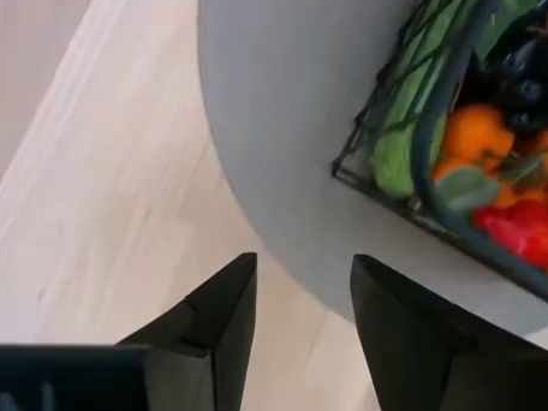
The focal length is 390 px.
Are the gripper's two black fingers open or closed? The gripper's fingers are open, with a gap between them.
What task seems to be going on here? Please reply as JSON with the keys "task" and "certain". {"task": "possibly reaching toward a basket of colourful produce, with nothing held yet", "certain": false}
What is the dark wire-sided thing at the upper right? A wire basket
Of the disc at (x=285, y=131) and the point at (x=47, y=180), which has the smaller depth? The point at (x=47, y=180), I think.
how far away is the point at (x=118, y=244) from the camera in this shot About 20.1 cm from the camera.
